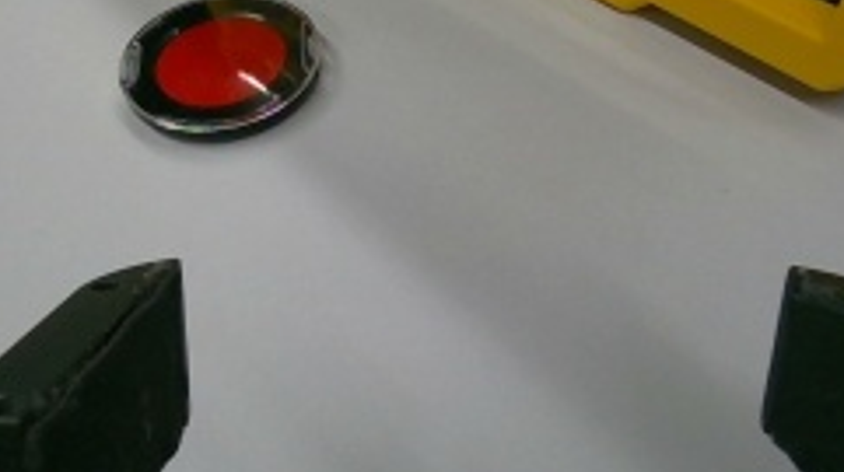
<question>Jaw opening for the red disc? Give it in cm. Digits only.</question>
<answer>4.0</answer>
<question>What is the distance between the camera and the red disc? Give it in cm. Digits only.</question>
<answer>23.3</answer>
